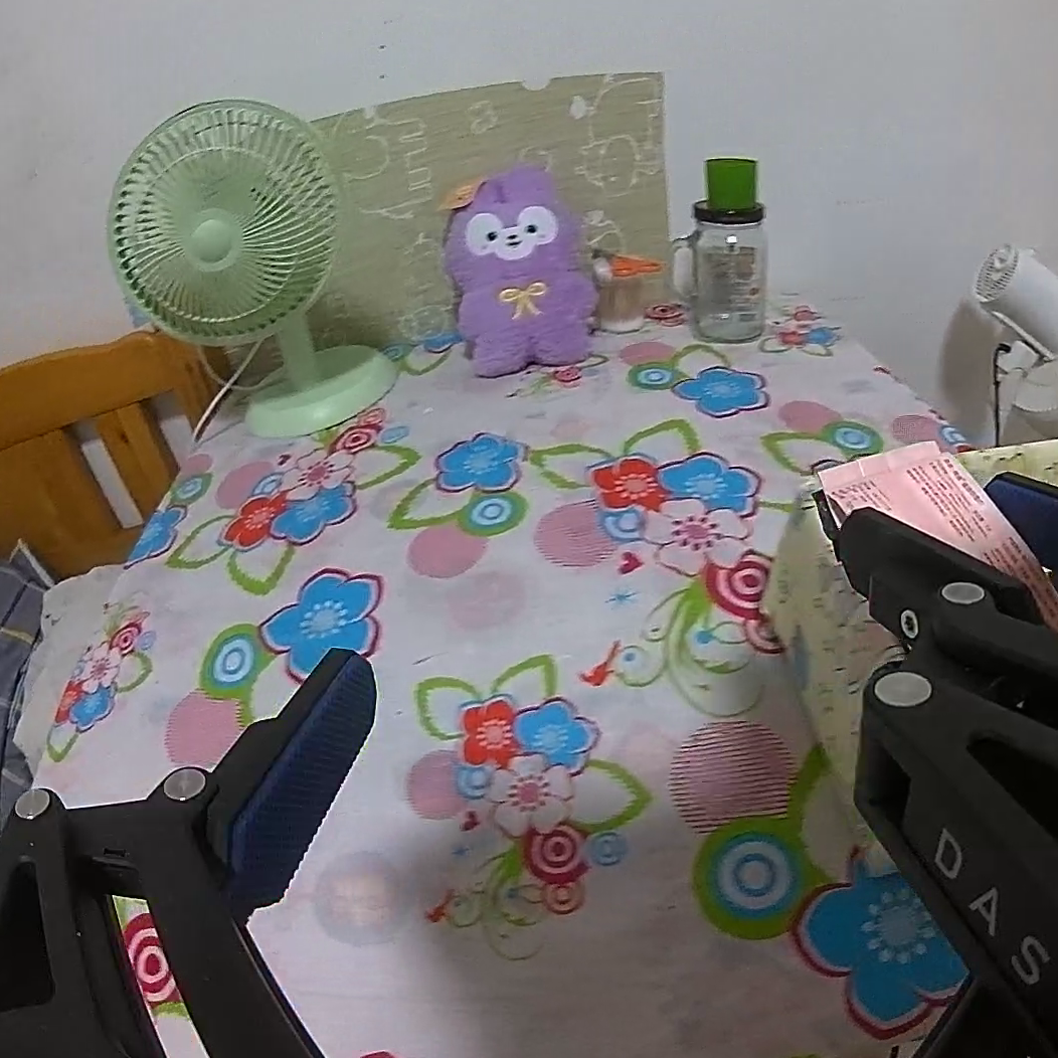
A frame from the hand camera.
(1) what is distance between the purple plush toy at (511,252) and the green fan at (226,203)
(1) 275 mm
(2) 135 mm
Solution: 1
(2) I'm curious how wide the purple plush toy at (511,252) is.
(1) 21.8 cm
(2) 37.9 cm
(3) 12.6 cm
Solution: 3
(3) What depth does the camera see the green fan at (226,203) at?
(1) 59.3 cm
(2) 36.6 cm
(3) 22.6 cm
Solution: 2
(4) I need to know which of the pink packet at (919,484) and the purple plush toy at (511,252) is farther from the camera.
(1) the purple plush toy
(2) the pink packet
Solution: 1
